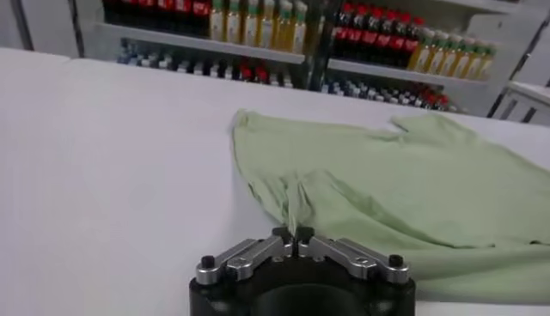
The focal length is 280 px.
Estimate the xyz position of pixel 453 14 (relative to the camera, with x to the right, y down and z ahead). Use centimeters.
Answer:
(101.1, -84.3, 160.6)

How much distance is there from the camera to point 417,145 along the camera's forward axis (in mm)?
511

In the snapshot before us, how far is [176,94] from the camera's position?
0.526m

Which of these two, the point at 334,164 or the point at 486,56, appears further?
the point at 486,56

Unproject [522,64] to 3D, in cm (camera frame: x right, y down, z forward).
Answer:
(114.2, -44.8, 130.6)

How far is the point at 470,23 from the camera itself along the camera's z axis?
1632 millimetres

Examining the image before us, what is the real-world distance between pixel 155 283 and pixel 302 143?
289 mm

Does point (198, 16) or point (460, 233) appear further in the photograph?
point (198, 16)

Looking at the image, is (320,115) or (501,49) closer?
(320,115)

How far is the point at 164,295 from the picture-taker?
0.227 m

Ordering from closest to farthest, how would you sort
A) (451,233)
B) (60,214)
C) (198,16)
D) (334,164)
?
(60,214) < (451,233) < (334,164) < (198,16)

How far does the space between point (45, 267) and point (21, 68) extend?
45.5 centimetres

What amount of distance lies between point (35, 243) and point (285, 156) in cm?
29.3

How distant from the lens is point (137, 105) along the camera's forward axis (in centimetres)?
46.9

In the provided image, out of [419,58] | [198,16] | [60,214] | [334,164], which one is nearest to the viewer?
[60,214]

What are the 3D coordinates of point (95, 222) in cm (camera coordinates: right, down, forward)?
(-17.7, 6.0, 27.2)

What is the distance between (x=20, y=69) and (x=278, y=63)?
3.872 feet

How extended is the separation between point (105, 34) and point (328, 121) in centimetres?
113.4

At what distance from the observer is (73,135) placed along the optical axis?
375mm

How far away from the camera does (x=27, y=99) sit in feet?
1.397

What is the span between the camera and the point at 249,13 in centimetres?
120.6

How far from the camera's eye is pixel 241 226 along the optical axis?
0.983 ft

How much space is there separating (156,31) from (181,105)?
87.6 cm
